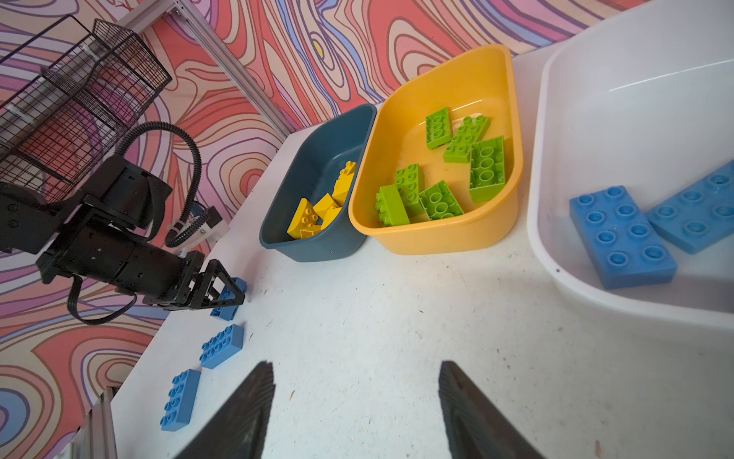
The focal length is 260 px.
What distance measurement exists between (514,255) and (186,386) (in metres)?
0.441

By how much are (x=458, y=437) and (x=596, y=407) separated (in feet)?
0.449

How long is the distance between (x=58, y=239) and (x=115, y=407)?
406mm

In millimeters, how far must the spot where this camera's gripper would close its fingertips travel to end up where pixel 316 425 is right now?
196

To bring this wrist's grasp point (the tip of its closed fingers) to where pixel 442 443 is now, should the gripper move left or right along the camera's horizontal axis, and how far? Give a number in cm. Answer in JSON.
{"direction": "right", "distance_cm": 6.6}

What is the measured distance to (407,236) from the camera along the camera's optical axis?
231 mm

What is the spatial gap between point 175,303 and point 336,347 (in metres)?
0.213

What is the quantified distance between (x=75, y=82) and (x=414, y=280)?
685mm

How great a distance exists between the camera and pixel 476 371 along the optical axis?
0.636 feet

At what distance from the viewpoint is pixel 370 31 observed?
1.552 ft

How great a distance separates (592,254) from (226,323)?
0.462 metres

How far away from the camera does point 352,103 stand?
62.0cm

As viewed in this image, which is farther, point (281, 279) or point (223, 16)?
point (223, 16)

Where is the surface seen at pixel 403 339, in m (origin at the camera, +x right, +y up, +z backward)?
(0.047, -0.096, -0.240)

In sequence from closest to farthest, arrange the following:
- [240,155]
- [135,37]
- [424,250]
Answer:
[424,250]
[135,37]
[240,155]

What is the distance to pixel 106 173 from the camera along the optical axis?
0.275 m

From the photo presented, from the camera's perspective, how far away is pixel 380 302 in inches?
10.82

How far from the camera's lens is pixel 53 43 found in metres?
0.471

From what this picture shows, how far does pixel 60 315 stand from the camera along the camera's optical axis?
0.499m

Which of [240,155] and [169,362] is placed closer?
[169,362]

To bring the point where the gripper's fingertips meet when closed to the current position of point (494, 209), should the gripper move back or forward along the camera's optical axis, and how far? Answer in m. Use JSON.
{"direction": "forward", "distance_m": 0.095}

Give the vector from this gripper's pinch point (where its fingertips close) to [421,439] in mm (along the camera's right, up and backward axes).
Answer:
(53, -96, -97)

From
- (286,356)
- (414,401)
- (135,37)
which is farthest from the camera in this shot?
(135,37)

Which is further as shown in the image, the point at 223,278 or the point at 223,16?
the point at 223,16

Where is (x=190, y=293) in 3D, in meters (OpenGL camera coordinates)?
(-0.210, -0.079, -0.335)

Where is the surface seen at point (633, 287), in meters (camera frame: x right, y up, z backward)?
(0.182, -0.035, -0.166)

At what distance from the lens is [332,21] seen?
492 mm
